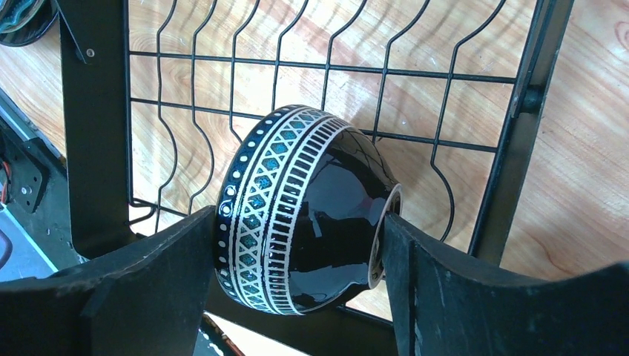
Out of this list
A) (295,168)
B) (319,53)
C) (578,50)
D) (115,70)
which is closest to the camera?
(295,168)

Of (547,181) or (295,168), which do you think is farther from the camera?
(547,181)

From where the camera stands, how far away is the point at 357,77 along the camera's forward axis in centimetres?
21.2

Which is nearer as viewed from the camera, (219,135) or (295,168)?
(295,168)

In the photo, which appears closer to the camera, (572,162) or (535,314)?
(535,314)

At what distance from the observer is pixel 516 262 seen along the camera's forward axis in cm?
19.4

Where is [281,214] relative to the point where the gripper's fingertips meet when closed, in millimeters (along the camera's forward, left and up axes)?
(-33, 5, 4)

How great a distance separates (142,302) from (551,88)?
21.2 centimetres

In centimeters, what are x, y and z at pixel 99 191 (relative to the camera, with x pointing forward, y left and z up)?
(25.9, 17.4, -1.3)

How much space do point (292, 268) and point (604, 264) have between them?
7.13 inches

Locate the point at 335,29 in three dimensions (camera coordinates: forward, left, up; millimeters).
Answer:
(212, -16, 98)

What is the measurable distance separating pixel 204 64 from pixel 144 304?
0.724 ft

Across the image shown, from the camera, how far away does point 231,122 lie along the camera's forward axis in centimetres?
25.7

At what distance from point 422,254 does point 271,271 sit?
0.187 feet

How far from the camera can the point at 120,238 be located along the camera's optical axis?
0.280m

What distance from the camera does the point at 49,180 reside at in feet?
1.224

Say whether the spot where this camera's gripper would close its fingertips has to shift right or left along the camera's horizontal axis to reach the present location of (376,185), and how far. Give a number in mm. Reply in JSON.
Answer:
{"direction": "right", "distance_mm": 33}

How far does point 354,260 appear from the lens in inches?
4.90

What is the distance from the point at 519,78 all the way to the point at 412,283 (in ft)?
0.464

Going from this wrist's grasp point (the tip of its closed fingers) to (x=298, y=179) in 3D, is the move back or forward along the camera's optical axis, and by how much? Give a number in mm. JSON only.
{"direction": "back", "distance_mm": 31}

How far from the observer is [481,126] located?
0.618 feet

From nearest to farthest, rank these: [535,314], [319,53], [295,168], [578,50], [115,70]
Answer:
[535,314], [295,168], [578,50], [319,53], [115,70]

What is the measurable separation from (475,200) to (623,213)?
2.79 inches

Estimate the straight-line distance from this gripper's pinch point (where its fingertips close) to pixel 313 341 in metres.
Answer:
0.094

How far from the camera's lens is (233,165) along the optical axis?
0.423ft

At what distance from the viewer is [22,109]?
37.4 centimetres

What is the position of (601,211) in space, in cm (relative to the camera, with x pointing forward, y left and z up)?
(17.3, -16.0, -1.9)
